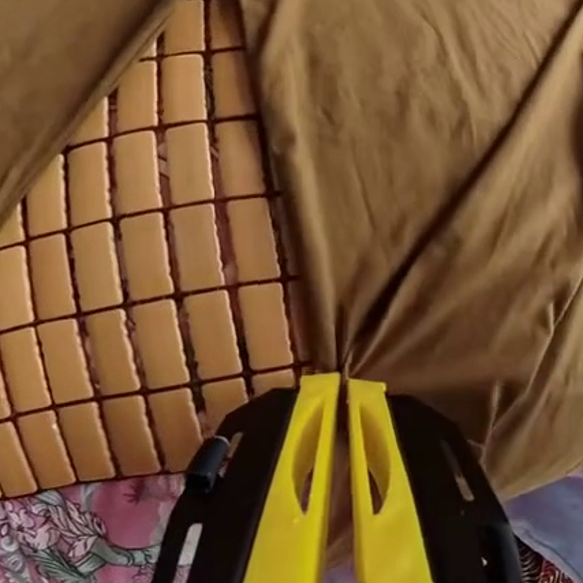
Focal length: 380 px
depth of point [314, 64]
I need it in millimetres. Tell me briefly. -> Measured from the camera, point [314, 64] is 216mm away.
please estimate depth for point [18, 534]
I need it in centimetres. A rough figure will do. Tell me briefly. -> Point [18, 534] sits 18cm from the camera.
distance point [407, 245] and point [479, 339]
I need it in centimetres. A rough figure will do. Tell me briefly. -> Straight-line distance, point [407, 245] to point [479, 339]: 8cm.
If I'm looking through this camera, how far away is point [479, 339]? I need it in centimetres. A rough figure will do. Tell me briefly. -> The range from the camera to point [479, 339] is 24cm.
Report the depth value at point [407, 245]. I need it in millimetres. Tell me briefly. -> Along the camera's viewing axis, point [407, 245] is 228mm out.
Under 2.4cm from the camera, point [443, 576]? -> nope
